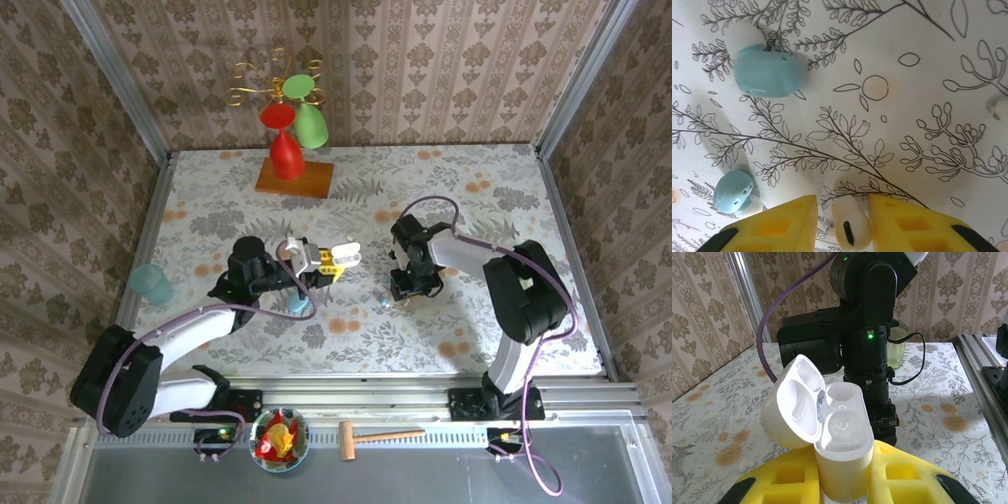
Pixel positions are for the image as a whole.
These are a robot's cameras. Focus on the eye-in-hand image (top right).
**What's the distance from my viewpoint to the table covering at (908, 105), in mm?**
around 71mm

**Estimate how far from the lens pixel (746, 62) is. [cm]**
around 6.2cm

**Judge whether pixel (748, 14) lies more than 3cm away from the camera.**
yes

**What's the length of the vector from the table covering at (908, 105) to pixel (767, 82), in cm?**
around 4.7cm

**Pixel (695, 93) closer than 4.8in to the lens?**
yes

